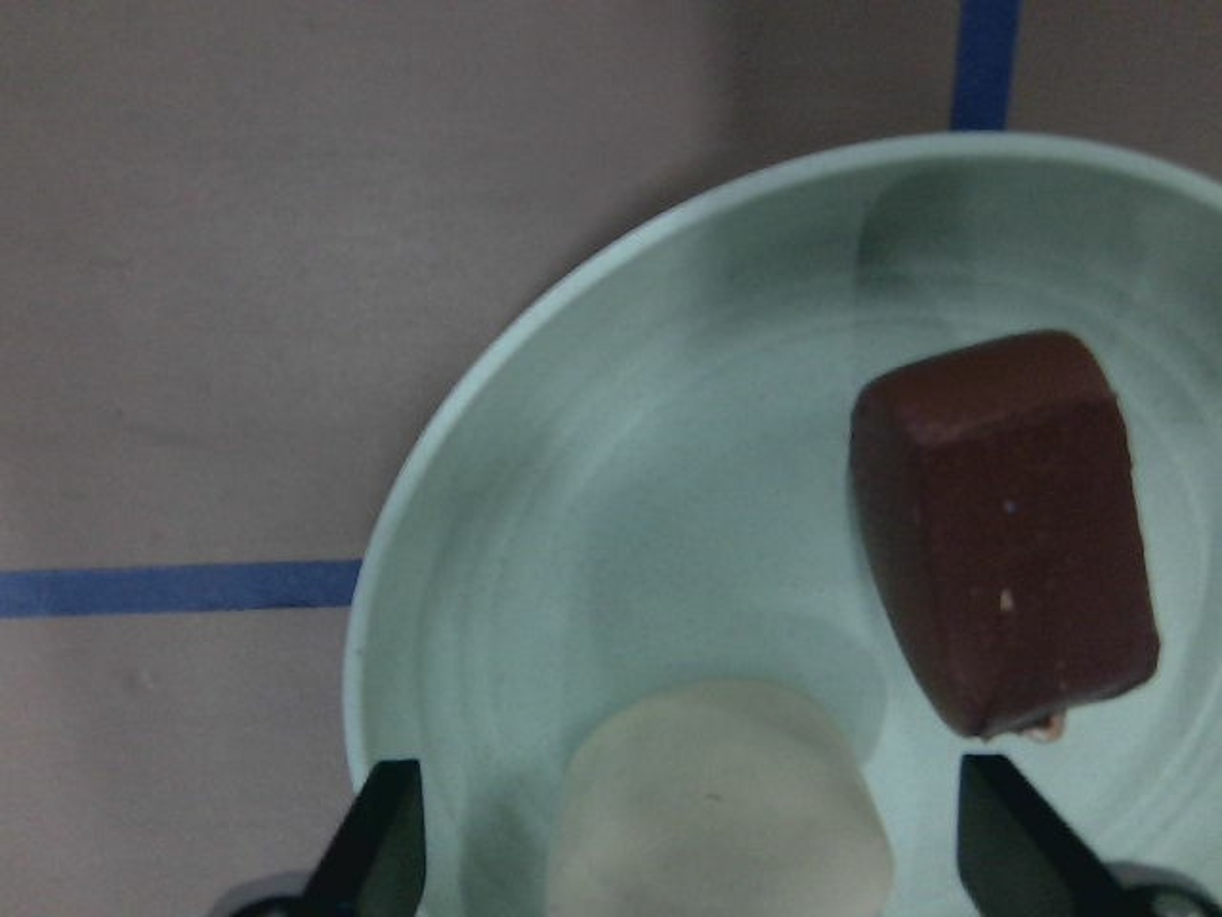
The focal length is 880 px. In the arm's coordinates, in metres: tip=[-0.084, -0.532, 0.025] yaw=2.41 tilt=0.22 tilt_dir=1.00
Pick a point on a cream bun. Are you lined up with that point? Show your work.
Cream bun: pixel (716, 803)
Going straight down, the gripper lands at: (684, 778)
Error right in the image ≈ 0.004 m
Error up in the image ≈ 0.006 m (measured parallel to the ground, though from here the point appears below the landing spot)
Image right, in the arm's axes = (cos(yaw), sin(yaw)) = (cos(2.41), sin(2.41)) = (-0.744, 0.668)
Image up, in the arm's axes = (-sin(yaw), cos(yaw)) = (-0.668, -0.744)
Move = error right × image right + error up × image up = 0.004 × (-0.744, 0.668) + 0.006 × (-0.668, -0.744) = (-0.007, -0.002) m
Target = tip + move = (-0.084, -0.532) + (-0.007, -0.002) = (-0.091, -0.534) m
Length of the move = √((-0.007)² + (-0.002)²) = 0.007 m
Lined up (within 0.02 m)? 0.007 < 0.02, so yes
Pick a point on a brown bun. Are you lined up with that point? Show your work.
Brown bun: pixel (1003, 524)
Going straight down, the gripper lands at: (684, 778)
Error right in the image ≈ 0.043 m
Error up in the image ≈ 0.057 m
Image right, in the arm's axes = (cos(yaw), sin(yaw)) = (cos(2.41), sin(2.41)) = (-0.744, 0.668)
Image up, in the arm's axes = (-sin(yaw), cos(yaw)) = (-0.668, -0.744)
Move = error right × image right + error up × image up = 0.043 × (-0.744, 0.668) + 0.057 × (-0.668, -0.744) = (-0.070, -0.014) m
Target = tip + move = (-0.084, -0.532) + (-0.070, -0.014) = (-0.154, -0.546) m
Length of the move = √((-0.070)² + (-0.014)²) = 0.071 m
Lined up (within 0.02 m)? 0.071 ≥ 0.02, so no
